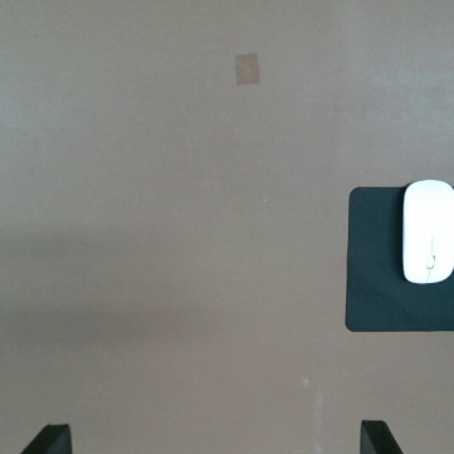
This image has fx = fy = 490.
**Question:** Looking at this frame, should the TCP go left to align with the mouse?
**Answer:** no

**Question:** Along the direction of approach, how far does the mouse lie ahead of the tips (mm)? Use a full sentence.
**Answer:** Along where the gripper points, the separation between its tips and the mouse is 354 millimeters.

